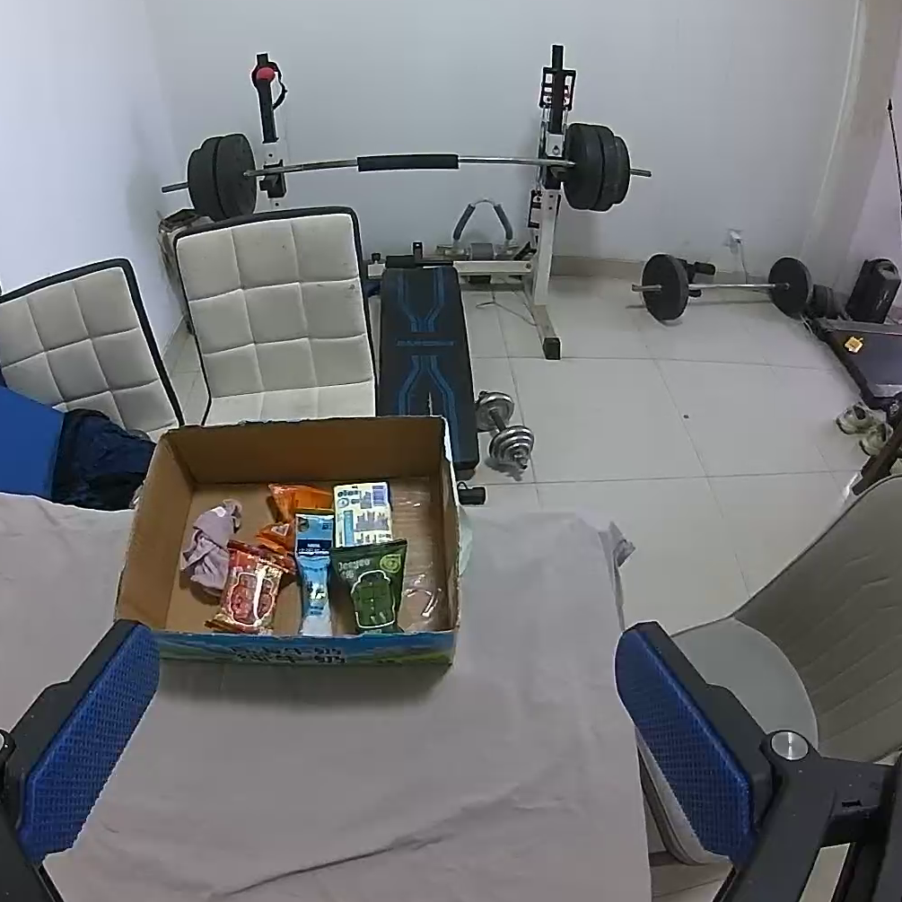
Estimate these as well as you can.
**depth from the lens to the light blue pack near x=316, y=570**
58.1 centimeters

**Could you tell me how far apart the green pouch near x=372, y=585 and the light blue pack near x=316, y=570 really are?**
7.8 centimeters

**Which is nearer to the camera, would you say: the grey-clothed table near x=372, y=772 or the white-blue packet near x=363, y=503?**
The grey-clothed table

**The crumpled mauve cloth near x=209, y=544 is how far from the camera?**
58.7 centimeters

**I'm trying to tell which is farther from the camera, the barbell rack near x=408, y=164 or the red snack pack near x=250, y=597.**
The barbell rack

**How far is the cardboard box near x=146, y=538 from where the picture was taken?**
55.7 centimeters

